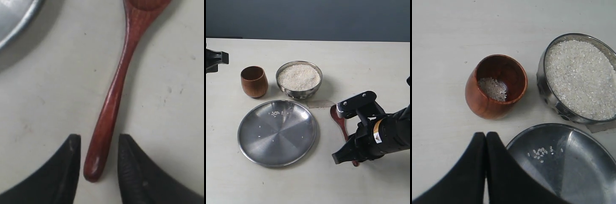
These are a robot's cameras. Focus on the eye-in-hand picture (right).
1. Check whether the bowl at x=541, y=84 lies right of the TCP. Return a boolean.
True
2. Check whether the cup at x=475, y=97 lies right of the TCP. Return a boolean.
False
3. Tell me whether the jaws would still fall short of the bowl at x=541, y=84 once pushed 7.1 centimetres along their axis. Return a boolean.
True
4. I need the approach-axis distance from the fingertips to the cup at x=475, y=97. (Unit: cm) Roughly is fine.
13 centimetres.
